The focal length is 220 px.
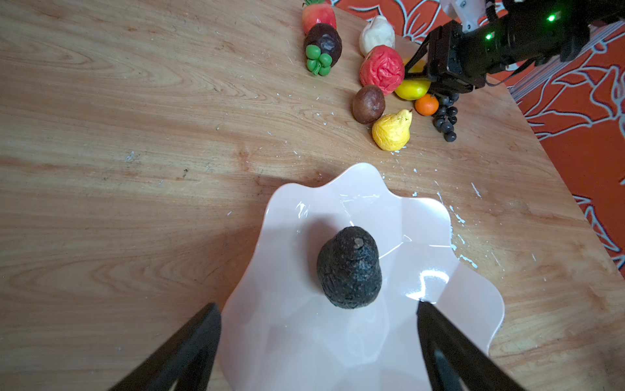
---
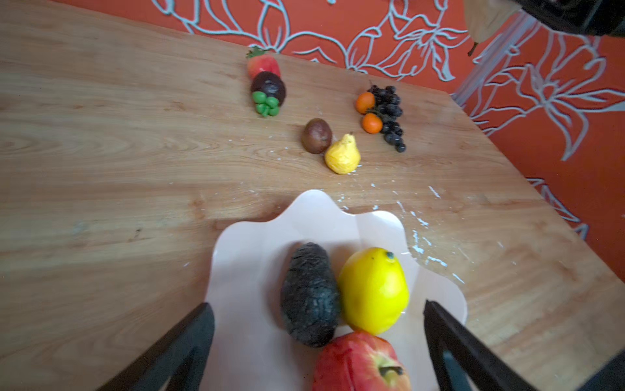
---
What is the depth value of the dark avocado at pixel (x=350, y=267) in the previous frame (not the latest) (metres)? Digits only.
0.167
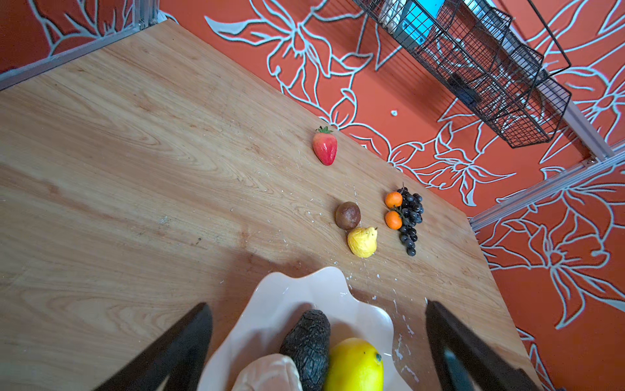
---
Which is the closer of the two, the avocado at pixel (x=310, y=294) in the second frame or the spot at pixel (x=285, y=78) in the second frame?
avocado at pixel (x=310, y=294) in the second frame
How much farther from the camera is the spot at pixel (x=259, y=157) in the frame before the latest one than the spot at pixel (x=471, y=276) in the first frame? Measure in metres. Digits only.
0.108
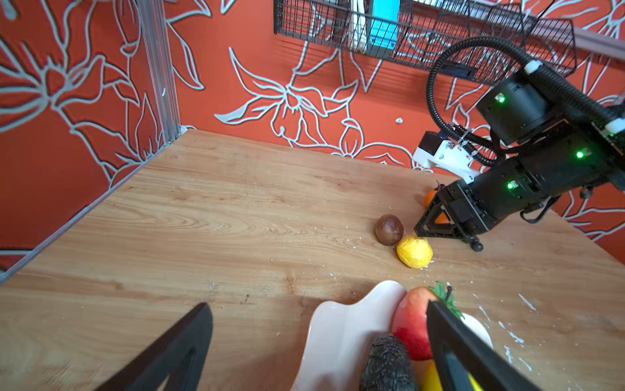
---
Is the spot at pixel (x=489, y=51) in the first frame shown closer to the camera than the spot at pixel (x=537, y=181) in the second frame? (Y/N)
Y
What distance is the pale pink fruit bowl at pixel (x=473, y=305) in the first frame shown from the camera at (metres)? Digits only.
0.221
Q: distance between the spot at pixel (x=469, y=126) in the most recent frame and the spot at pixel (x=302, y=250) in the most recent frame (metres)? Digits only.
0.608
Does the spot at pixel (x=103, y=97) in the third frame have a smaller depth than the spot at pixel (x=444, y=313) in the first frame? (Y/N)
N
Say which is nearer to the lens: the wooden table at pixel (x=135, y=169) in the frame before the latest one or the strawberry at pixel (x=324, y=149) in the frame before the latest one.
wooden table
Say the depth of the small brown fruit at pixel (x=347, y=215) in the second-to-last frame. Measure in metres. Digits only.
0.421
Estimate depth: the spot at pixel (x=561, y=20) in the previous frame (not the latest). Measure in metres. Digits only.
0.448
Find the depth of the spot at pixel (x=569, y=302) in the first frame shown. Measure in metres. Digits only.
0.364
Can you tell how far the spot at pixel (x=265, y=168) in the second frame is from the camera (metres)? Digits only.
0.330
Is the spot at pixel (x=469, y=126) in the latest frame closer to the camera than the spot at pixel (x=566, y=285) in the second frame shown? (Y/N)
N
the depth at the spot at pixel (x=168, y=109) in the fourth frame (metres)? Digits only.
0.568
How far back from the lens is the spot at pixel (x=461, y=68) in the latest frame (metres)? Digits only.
0.437
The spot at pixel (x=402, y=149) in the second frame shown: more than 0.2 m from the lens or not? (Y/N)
Y
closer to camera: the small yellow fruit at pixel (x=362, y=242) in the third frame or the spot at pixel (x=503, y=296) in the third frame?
small yellow fruit at pixel (x=362, y=242) in the third frame
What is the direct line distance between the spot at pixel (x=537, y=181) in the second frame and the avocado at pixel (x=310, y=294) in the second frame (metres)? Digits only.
0.792
